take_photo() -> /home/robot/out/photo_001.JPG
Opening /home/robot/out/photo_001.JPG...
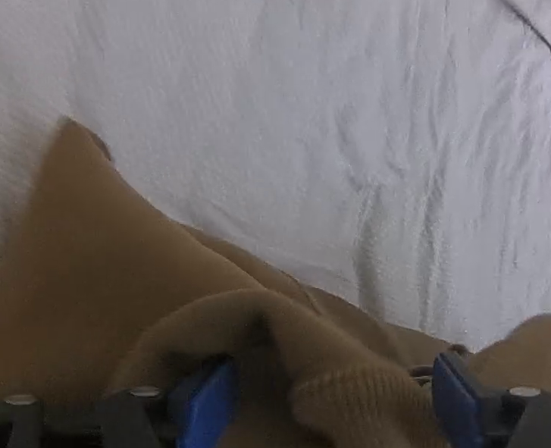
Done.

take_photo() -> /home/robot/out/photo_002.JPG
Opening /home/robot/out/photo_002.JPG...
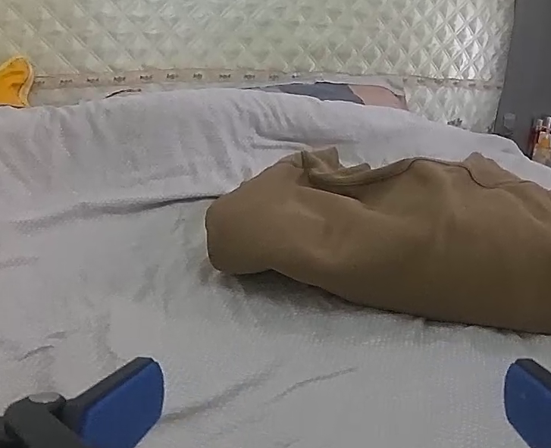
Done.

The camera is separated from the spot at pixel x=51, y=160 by 82.5 cm.
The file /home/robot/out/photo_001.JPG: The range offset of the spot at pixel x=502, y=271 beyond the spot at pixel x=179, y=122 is 22.4 cm.
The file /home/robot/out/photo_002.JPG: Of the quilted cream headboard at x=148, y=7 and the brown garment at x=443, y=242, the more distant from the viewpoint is the quilted cream headboard.
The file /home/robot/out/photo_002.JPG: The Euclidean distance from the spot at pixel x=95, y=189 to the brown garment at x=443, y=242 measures 51.1 cm.
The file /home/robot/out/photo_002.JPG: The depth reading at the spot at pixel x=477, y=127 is 156.8 cm.
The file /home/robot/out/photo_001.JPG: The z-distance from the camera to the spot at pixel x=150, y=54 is 31.8 cm.
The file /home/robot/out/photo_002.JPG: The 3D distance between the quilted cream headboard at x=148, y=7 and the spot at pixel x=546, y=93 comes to 125.3 cm.
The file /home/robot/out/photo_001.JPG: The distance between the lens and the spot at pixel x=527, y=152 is 61.8 cm.
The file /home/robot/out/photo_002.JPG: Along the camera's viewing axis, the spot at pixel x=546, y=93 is 165.6 cm out.
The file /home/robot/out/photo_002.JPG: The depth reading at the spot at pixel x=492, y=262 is 60.9 cm.
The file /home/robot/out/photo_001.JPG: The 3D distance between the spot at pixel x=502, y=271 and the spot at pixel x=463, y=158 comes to 12.8 cm.
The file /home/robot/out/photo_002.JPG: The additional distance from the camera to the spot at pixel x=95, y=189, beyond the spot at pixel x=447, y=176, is 11.1 cm.
